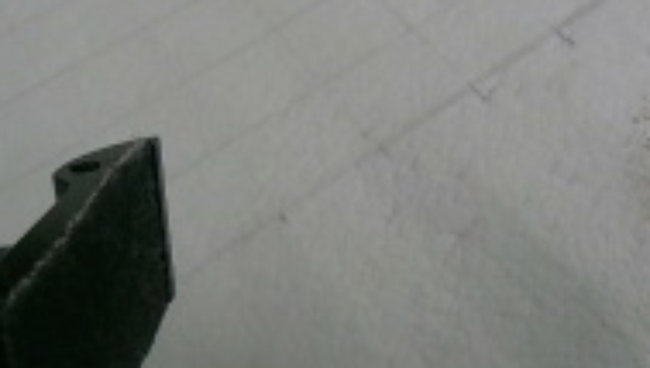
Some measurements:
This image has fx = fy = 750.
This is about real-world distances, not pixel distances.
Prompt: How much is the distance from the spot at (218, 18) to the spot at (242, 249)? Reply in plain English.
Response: It's about 5.8 centimetres.

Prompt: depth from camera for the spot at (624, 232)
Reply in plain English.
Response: Close to 13.3 centimetres.

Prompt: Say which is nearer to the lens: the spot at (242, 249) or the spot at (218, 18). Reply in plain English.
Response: Closer: the spot at (242, 249)

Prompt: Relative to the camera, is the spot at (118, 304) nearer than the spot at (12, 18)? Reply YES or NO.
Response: YES

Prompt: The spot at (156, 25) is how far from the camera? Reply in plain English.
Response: Approximately 17.1 centimetres.

